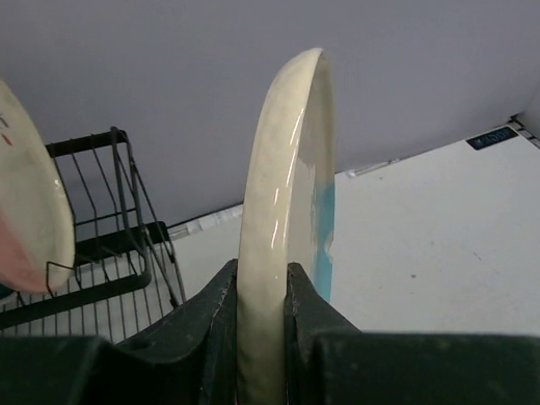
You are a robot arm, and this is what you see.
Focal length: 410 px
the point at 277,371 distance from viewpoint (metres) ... 0.11
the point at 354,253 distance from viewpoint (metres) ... 0.64
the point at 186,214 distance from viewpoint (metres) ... 0.70
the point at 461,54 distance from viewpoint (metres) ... 0.67
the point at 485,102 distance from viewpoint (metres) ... 0.79
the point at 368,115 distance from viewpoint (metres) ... 0.69
